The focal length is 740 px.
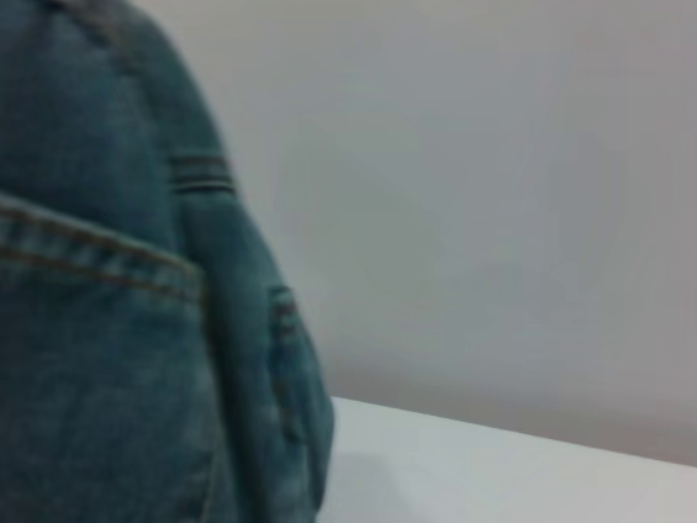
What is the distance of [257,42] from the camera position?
0.406 metres

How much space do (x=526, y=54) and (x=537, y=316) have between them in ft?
0.413

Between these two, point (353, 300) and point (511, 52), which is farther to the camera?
point (353, 300)

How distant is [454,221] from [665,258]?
100 mm

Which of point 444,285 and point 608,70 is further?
point 444,285

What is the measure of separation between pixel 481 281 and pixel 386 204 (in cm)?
6.5

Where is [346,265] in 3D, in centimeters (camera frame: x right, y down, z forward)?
(-0.1, 0.2, 42.8)

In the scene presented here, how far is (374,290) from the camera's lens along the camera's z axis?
1.386 ft

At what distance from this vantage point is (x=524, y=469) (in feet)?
1.161

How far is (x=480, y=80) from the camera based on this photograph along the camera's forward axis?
34.5 centimetres

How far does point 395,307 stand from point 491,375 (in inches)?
2.53

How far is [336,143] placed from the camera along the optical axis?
1.319 feet

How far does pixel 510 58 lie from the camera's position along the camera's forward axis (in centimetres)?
33.4

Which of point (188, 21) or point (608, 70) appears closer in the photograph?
point (608, 70)

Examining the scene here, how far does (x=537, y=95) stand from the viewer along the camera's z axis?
0.333m

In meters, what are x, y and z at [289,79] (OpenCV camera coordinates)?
(-0.032, -0.098, 0.403)

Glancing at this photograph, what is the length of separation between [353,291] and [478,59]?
0.495 feet

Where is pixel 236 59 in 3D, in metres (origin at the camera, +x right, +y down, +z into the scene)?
(-0.062, -0.112, 0.418)

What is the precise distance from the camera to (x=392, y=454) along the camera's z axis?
379 mm

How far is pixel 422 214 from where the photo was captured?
388 millimetres

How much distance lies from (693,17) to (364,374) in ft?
0.843
